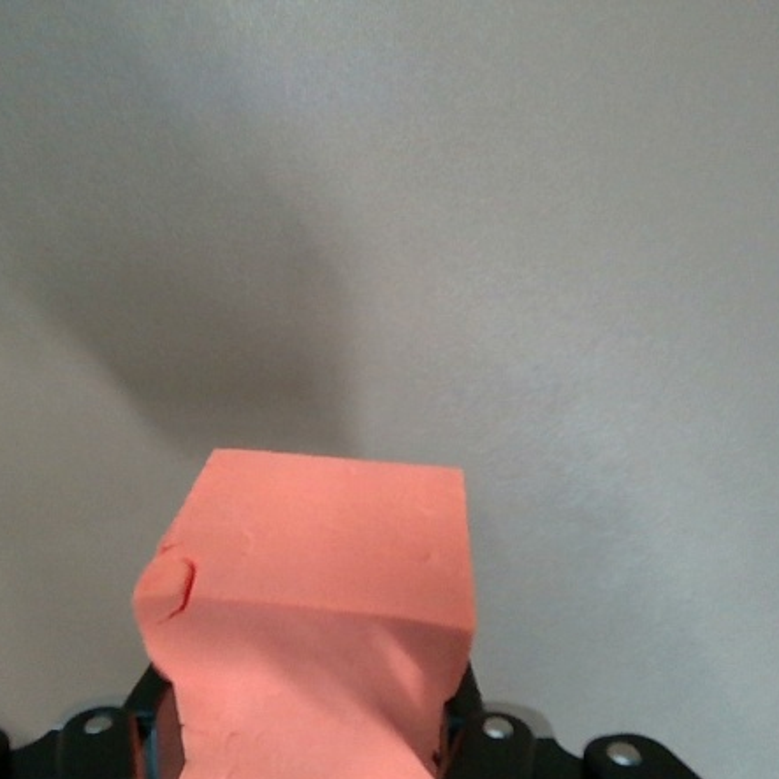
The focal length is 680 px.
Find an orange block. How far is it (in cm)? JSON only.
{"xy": [305, 596], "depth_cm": 12.0}
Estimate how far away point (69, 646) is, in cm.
28.8
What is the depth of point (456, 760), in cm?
10.7
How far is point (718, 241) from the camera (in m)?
0.228
